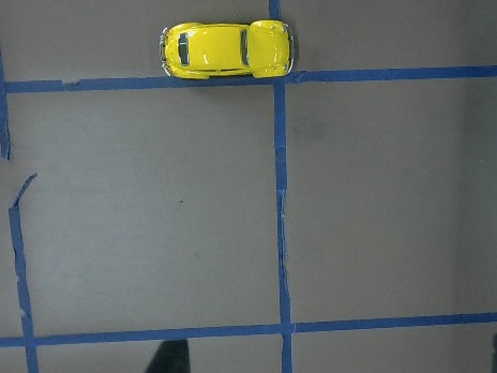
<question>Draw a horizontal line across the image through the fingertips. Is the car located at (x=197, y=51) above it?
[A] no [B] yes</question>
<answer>B</answer>
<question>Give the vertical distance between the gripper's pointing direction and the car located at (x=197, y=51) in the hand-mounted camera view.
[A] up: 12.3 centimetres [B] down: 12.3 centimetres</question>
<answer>A</answer>
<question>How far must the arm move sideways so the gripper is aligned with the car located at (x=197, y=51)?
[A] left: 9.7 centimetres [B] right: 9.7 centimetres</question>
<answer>A</answer>
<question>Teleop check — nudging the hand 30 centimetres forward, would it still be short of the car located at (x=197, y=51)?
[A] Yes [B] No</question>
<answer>B</answer>
